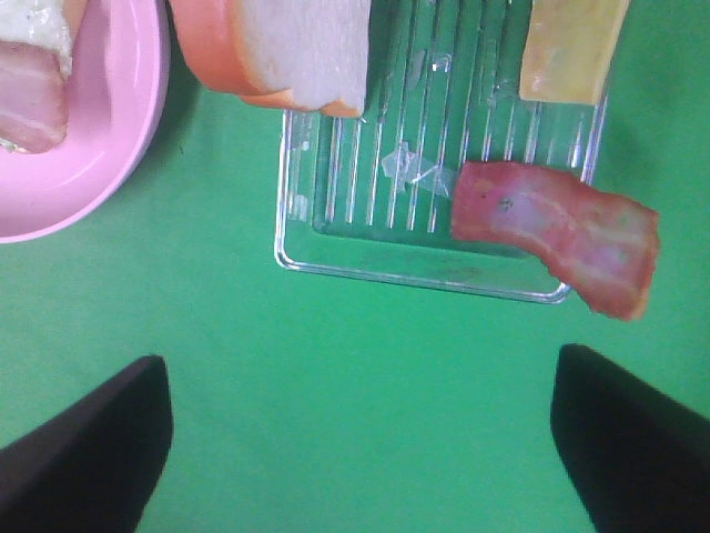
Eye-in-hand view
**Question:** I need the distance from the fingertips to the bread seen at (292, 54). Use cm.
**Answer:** Distance from the claw tips to the bread seen at (292, 54) is estimated at 11.9 cm.

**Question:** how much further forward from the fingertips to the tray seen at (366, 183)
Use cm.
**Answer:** Moving straight along its axis, the tool tip reaches the level of the tray after 18.5 cm.

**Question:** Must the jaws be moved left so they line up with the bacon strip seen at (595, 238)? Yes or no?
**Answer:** no

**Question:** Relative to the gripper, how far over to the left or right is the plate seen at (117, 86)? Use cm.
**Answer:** Centering the tool tip on the plate seen at (117, 86) calls for a sideways translation of 12.1 cm to the left.

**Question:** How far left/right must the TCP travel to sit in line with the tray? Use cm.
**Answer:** The left/right displacement of the tray relative to the tool tip is 1.0 cm to the right.

